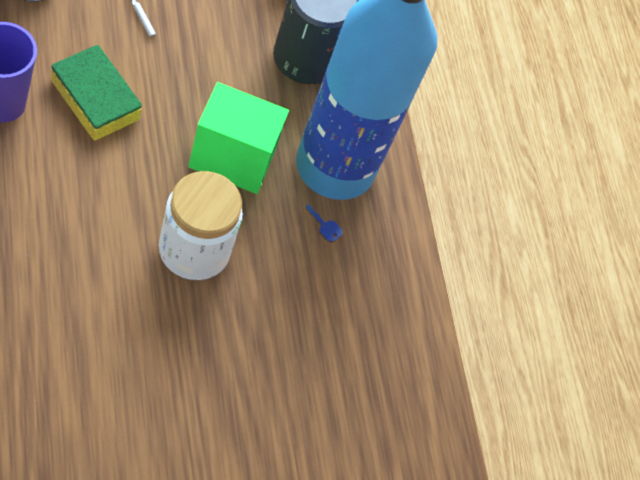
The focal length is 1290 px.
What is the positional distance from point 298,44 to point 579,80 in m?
1.234

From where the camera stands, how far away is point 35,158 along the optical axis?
1.303 m

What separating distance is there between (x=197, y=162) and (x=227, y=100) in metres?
0.078

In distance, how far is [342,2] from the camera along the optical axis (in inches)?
52.65

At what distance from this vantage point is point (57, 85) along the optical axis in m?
1.338

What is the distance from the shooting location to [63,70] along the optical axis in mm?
1325

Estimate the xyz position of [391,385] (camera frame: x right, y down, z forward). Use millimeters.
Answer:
(70, 143, 1267)

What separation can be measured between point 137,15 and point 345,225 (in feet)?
1.080

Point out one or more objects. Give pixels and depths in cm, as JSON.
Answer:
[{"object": "can", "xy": [309, 37], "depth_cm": 134.0}, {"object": "key", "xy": [326, 227], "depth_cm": 133.2}]

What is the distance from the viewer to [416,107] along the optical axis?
7.746ft

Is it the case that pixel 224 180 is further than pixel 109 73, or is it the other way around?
pixel 109 73

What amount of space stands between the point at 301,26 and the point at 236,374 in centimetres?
36.8

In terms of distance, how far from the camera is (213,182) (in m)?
1.215

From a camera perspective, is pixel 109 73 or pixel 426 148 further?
pixel 426 148

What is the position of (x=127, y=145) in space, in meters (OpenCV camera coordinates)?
(-0.199, -0.098, 1.332)

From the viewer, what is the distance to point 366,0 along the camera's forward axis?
3.799 ft

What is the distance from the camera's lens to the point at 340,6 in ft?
4.377

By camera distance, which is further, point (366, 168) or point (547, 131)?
point (547, 131)
